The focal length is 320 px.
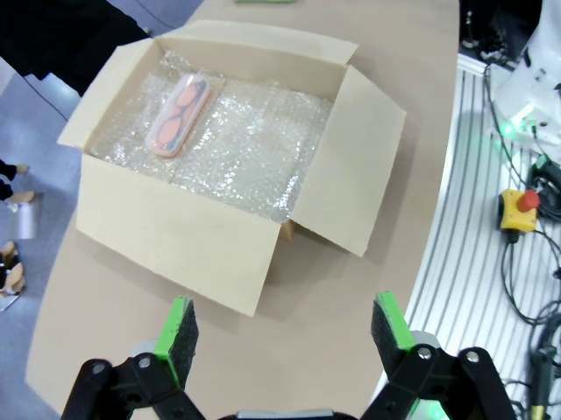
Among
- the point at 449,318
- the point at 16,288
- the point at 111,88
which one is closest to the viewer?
the point at 111,88

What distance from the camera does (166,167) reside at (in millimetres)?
496

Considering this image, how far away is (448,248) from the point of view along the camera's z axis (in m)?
0.568

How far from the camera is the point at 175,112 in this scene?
508 millimetres

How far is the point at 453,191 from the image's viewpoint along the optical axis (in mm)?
600

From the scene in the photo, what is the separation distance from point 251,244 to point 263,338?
146mm

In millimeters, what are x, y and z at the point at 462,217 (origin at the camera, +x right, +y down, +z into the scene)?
(374, 5, 581)

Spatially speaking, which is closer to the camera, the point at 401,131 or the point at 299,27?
the point at 401,131

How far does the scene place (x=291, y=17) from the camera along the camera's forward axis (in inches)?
23.18

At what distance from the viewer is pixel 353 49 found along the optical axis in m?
0.472

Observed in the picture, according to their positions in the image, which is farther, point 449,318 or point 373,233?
point 449,318

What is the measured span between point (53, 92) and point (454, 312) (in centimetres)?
279.4

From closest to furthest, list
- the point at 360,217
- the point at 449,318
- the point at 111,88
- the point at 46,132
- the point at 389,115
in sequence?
1. the point at 360,217
2. the point at 389,115
3. the point at 111,88
4. the point at 449,318
5. the point at 46,132

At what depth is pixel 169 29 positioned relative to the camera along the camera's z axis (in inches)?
72.27

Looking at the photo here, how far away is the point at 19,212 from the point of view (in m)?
1.638

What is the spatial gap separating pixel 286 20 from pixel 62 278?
26.72 inches

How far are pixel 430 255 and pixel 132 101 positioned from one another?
0.625m

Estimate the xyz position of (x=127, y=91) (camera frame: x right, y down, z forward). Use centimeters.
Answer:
(-26.5, -21.5, 48.2)

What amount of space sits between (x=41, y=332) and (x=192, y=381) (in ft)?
1.083

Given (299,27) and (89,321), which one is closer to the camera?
(89,321)

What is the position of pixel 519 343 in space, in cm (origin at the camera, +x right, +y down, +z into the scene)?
(49.6, 26.7, 48.7)

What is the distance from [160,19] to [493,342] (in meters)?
2.515

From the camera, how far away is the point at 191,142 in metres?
0.510
